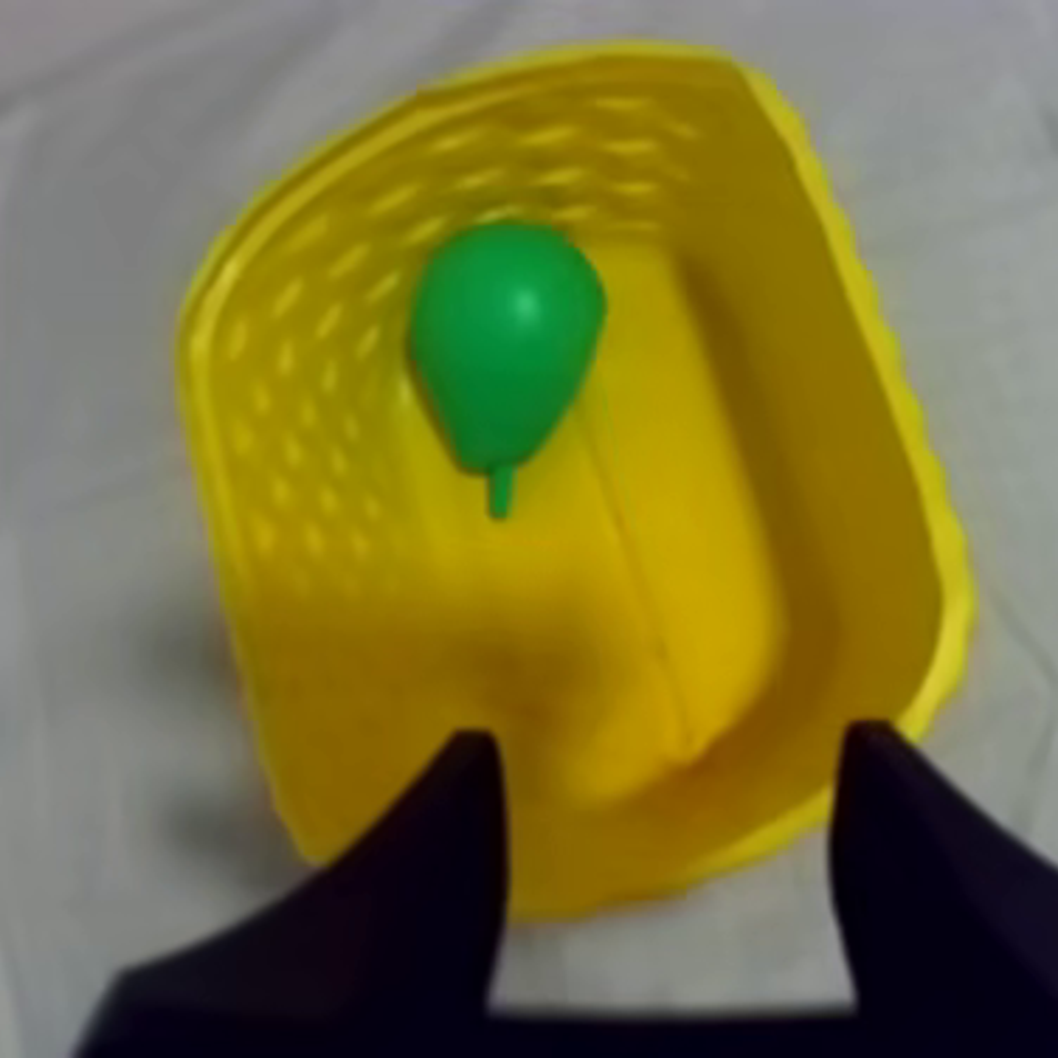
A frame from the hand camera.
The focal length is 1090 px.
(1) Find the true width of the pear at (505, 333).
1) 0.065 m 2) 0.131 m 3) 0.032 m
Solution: 1
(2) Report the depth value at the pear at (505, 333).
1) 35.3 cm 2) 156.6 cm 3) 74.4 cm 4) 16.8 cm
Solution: 1
